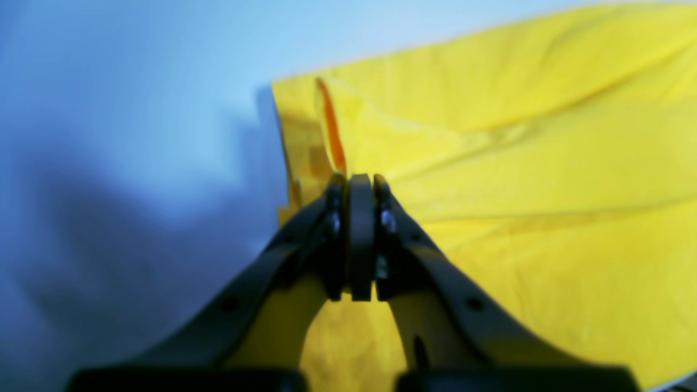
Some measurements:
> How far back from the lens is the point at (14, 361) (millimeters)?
241 mm
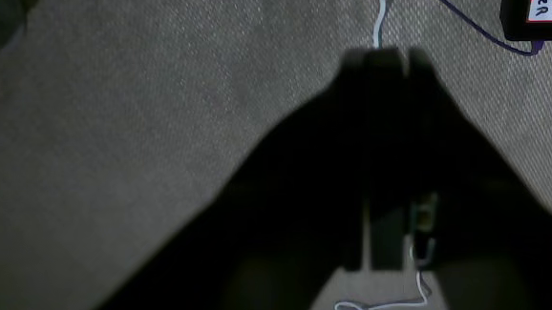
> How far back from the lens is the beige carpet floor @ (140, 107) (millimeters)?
709 mm
